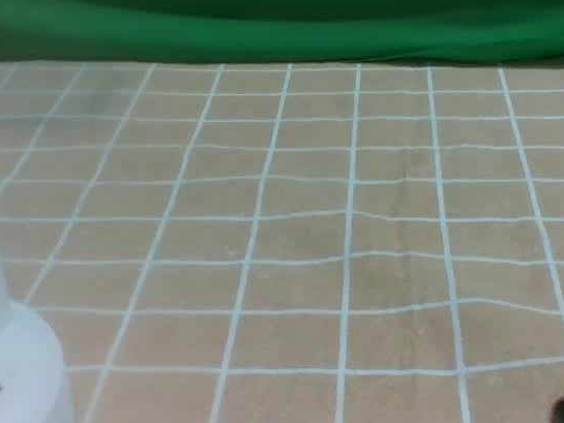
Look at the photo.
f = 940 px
From the lens, the point at x=512, y=190 is about 49cm away.
As the crow flies, the point at x=159, y=225 to the point at x=129, y=207 is 3cm.
The camera is separated from the point at x=196, y=278 by 45cm.
Taking depth into account, the point at x=512, y=190 and the point at x=479, y=220 are 3cm apart.
